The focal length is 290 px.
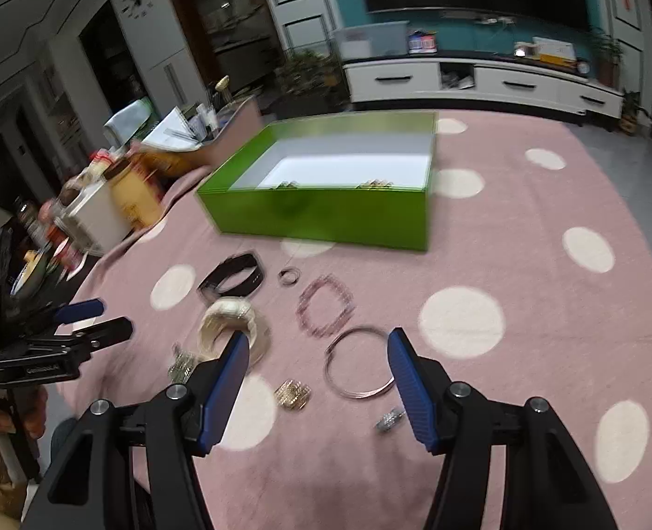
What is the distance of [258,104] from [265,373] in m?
3.258

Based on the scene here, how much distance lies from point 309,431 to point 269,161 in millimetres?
412

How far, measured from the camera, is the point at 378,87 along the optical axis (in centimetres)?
157.9

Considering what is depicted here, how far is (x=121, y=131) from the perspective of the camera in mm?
521

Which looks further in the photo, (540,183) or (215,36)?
(215,36)

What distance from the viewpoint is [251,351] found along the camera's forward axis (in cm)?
21.7

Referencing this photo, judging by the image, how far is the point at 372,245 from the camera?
0.290 metres

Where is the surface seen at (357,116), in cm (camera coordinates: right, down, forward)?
(4.7, -22.0, 38.3)

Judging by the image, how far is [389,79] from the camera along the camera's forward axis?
4.960ft

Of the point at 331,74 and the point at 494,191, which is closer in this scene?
the point at 494,191

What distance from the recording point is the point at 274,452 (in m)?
0.176

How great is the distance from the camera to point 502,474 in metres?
0.124

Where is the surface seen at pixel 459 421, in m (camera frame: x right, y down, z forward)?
(0.036, 0.042, 0.062)

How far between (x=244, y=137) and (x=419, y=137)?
0.387 meters

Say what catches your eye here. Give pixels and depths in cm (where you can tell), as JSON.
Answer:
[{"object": "thin stiff bangle", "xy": [360, 362]}, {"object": "white TV cabinet", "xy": [486, 83], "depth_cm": 130.9}]

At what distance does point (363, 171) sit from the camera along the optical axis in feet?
1.294

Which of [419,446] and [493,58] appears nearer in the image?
[419,446]

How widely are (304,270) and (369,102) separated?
182.4 centimetres
